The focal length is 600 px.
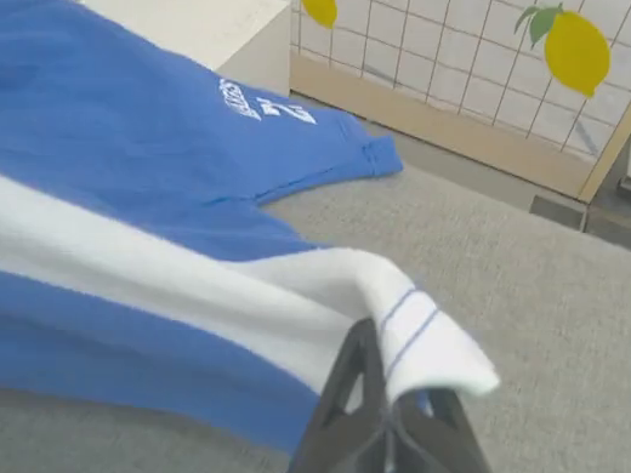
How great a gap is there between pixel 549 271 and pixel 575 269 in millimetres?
14

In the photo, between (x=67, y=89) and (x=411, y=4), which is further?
(x=411, y=4)

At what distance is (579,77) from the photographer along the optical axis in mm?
700

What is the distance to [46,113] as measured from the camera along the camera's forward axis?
0.984 feet

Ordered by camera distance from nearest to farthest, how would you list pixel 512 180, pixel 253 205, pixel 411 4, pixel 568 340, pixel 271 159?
pixel 568 340, pixel 253 205, pixel 271 159, pixel 411 4, pixel 512 180

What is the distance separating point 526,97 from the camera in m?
0.750

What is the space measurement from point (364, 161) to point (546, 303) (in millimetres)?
117

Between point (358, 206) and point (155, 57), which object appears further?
point (155, 57)

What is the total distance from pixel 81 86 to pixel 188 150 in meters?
0.068

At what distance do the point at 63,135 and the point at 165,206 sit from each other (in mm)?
74

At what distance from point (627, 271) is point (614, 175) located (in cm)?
59.6

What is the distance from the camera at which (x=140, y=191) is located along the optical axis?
0.863 ft

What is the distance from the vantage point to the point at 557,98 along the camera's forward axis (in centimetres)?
73.1

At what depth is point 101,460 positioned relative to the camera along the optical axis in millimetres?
196

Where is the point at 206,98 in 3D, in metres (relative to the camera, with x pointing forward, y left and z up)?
(0.316, 0.054, 0.069)

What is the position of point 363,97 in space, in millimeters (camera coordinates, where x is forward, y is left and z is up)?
(869, -70, 197)

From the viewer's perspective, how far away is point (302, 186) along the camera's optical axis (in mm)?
296

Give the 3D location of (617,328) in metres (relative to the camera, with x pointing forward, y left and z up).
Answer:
(0.250, -0.132, -0.040)

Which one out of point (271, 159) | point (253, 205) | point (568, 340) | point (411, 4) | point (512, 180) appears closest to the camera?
point (568, 340)

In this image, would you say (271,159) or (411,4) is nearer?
(271,159)

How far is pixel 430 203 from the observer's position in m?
0.299

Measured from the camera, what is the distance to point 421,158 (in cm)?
84.6

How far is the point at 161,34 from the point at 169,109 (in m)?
0.490
